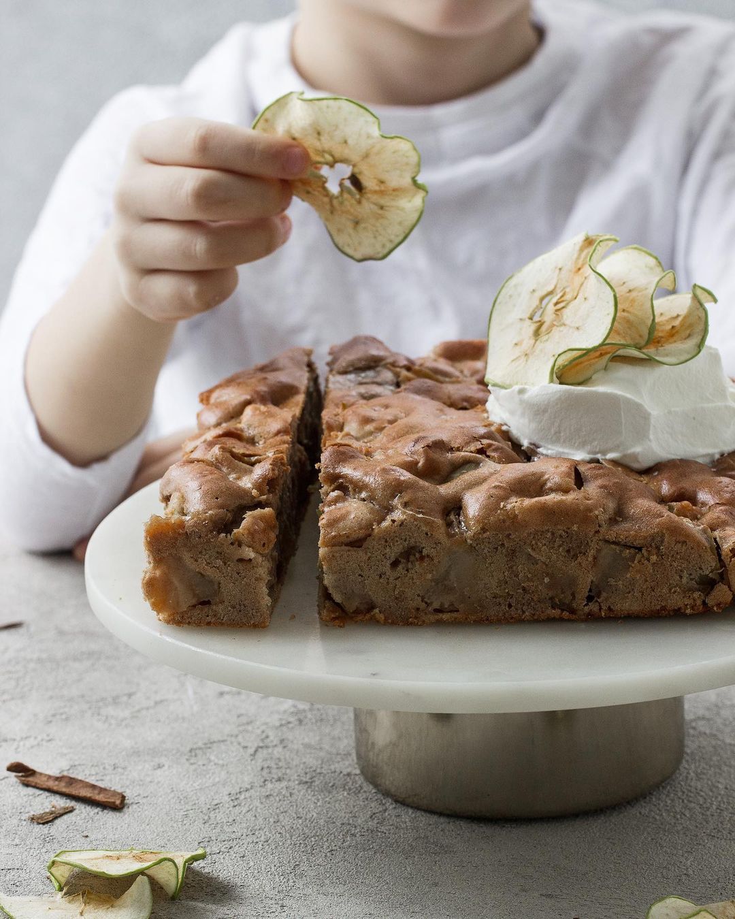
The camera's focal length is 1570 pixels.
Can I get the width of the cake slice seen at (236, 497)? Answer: 4.6 centimeters.
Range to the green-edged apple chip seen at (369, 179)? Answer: 57.1 centimeters.
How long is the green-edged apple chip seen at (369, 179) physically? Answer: 6.7 centimeters.
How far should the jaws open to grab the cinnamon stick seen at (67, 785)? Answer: 0.6 centimeters.
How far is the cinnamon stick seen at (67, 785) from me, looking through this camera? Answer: 53.0 centimeters.
